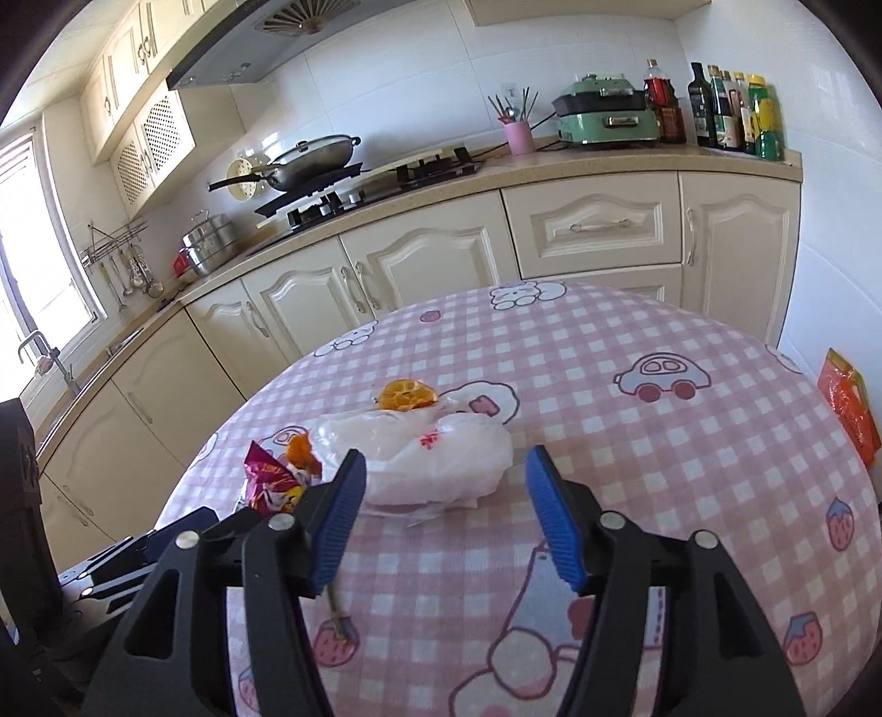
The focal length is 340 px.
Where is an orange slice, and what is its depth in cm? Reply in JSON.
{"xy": [406, 395], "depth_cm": 23.2}
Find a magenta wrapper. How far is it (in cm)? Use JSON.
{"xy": [270, 480], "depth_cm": 18.7}
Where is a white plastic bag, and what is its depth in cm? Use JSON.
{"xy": [435, 458], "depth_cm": 16.0}
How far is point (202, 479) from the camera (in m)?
0.255
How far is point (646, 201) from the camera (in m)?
0.565
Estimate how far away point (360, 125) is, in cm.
102.5
